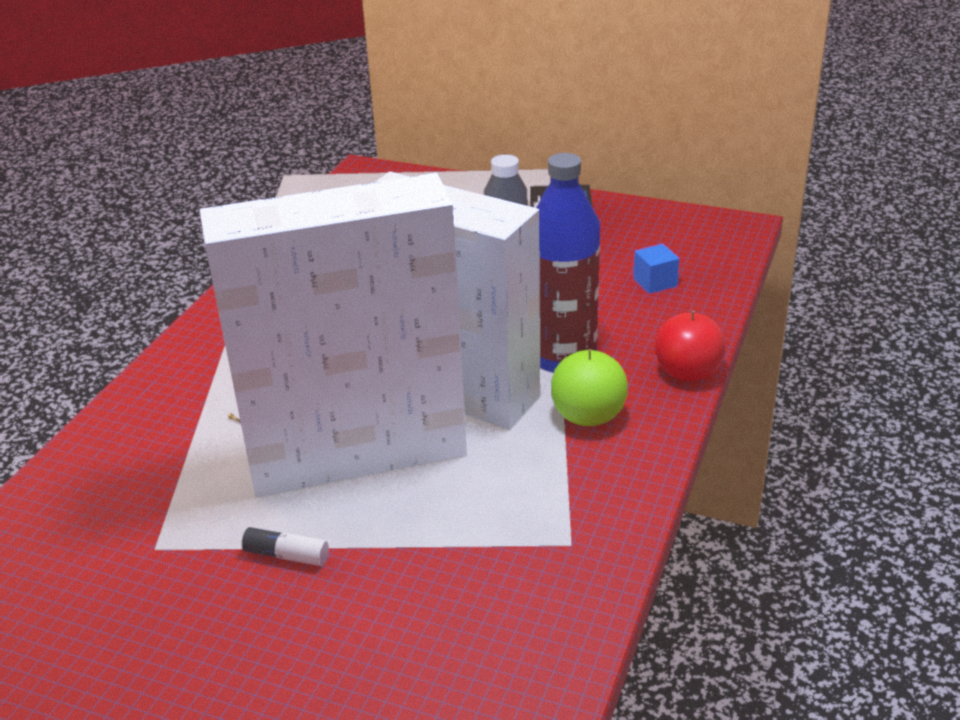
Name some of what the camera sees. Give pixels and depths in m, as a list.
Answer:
- cube (656, 268): 1.277 m
- box (341, 329): 0.968 m

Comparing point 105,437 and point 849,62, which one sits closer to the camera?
point 105,437

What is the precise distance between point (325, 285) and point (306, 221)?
5.6 cm

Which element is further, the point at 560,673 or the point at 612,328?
the point at 612,328

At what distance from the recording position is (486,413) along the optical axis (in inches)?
43.80

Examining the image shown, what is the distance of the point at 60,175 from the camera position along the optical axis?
296.8cm

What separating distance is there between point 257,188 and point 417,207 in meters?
2.03

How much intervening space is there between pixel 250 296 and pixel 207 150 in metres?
2.25

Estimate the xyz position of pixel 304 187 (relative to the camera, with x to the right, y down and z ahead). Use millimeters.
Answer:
(-228, -225, 1530)

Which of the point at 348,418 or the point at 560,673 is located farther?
the point at 348,418

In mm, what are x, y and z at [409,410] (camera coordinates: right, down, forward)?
(-62, 44, 1034)

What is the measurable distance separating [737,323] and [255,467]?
0.53m

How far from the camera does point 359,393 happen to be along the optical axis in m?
1.01

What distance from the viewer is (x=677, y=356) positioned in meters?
1.13

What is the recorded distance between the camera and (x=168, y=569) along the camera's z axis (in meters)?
0.98

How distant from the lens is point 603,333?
123.4 centimetres

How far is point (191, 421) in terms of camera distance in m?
1.14

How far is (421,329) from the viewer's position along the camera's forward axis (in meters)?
0.99
